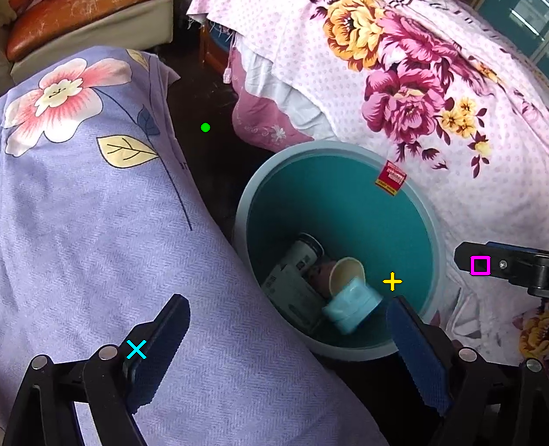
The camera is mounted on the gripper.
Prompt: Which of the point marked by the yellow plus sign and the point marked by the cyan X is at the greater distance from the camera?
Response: the point marked by the yellow plus sign

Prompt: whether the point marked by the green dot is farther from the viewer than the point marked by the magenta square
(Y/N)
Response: Y

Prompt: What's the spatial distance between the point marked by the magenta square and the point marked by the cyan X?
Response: 185 mm

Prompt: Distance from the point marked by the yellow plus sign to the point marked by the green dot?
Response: 790 mm

